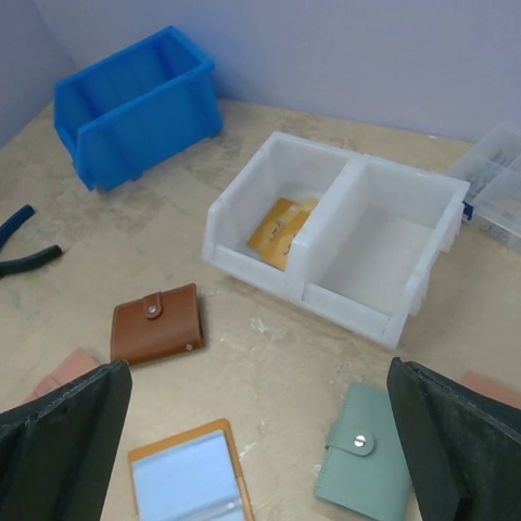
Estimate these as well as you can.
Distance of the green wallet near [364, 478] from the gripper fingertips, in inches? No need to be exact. 12
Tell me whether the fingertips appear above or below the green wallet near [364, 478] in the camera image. above
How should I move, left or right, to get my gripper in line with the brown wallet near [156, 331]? left
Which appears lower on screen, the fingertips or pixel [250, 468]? pixel [250, 468]
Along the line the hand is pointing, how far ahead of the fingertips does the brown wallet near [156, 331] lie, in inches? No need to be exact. 10
